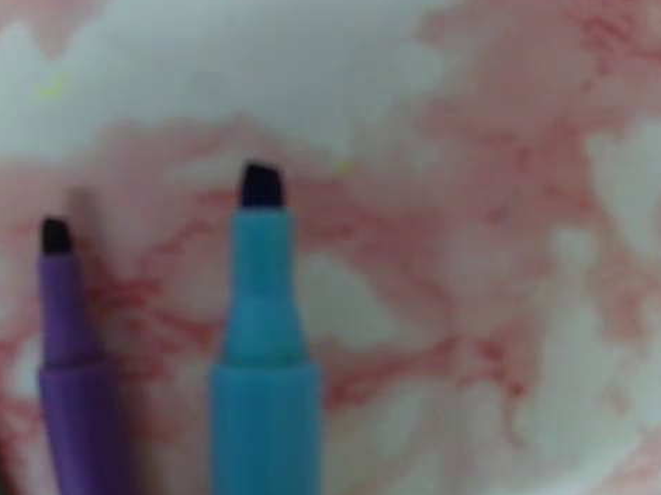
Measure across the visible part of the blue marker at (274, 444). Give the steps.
True size ≈ 1.3 cm
Edge pixels: (213, 444), (319, 444)
Size in pixels = 319 − 213 = 106 px
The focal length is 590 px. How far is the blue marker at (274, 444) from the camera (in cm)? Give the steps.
Depth = focal length × true size ÷ size in pixels = 590 × 1.3 ÷ 106 = 7.2 cm
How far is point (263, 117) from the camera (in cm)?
10.6
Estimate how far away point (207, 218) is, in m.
0.107
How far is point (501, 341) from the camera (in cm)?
11.0
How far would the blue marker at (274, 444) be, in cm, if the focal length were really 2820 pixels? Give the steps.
Depth = focal length × true size ÷ size in pixels = 2820 × 1.3 ÷ 106 = 34.6 cm
